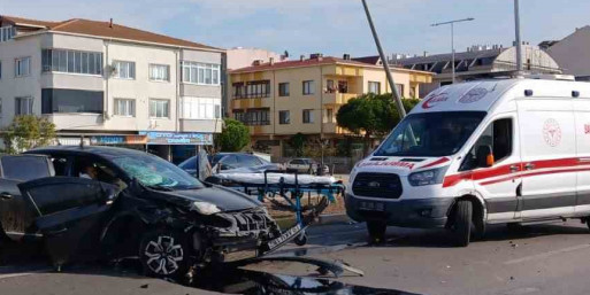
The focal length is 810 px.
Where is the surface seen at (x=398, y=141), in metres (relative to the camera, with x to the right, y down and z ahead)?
(1.70, -0.10, 13.70)

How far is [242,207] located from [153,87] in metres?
50.9

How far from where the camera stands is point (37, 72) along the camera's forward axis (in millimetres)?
52862

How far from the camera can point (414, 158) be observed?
1278 centimetres

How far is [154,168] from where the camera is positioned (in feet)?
34.2

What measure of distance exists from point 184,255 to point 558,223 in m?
10.4

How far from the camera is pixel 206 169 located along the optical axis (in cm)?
1925

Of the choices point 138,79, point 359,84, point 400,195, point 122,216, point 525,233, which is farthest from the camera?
point 359,84

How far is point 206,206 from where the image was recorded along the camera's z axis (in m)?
9.23

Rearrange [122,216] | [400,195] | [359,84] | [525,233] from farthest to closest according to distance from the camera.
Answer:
[359,84]
[525,233]
[400,195]
[122,216]

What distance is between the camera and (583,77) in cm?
1676

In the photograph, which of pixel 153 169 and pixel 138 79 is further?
pixel 138 79

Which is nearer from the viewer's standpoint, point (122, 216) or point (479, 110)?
point (122, 216)

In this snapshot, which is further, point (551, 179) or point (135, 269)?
point (551, 179)

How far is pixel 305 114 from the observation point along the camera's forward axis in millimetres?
76754

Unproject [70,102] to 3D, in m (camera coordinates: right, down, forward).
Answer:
(-15.12, -3.02, 53.67)

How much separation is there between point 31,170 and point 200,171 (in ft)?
27.9

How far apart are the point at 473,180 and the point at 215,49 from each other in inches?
2079

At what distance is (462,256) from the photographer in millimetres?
11684

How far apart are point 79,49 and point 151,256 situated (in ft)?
156

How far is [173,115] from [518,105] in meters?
48.7

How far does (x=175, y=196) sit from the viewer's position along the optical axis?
30.7 feet

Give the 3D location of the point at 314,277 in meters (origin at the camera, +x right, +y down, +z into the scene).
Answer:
(0.22, 1.50, 9.53)
